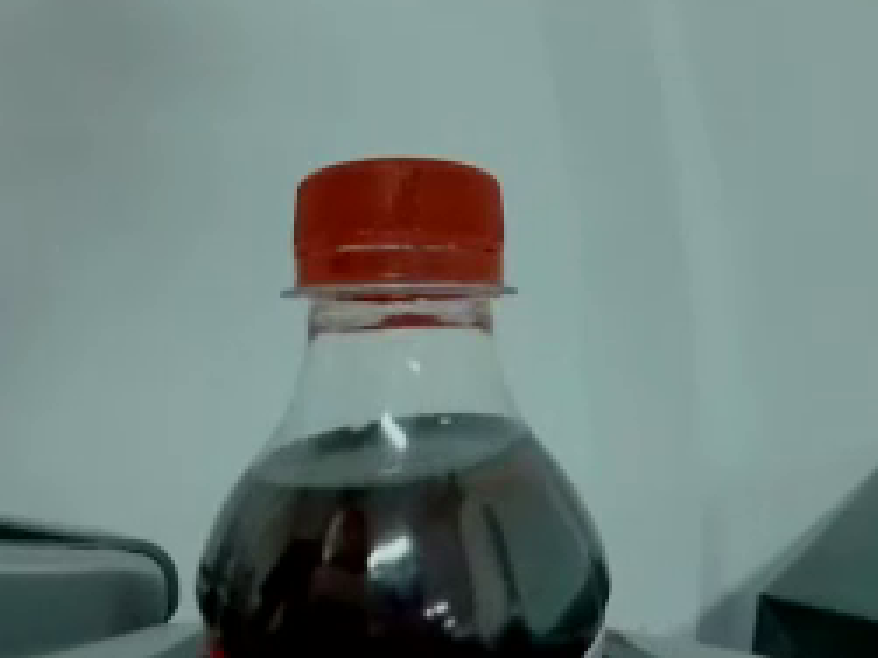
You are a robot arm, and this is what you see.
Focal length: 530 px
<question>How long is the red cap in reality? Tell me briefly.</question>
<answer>Lengthwise, the red cap comes in at around 2.7 cm.</answer>
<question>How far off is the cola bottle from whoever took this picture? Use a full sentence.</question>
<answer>The distance from the camera to the cola bottle is 5.4 cm.</answer>
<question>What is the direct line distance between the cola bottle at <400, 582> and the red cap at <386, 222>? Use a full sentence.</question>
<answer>A string stretched from the cola bottle at <400, 582> to the red cap at <386, 222> would measure 4.1 cm.</answer>
